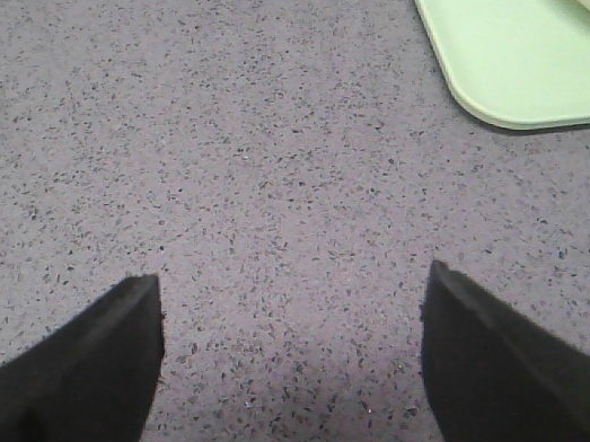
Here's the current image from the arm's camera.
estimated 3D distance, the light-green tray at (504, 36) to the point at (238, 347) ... 24.2 centimeters.
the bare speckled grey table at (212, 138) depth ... 29.1 centimeters.
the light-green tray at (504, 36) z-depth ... 33.0 centimeters.
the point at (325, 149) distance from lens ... 28.9 centimeters.
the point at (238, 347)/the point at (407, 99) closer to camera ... The point at (238, 347).
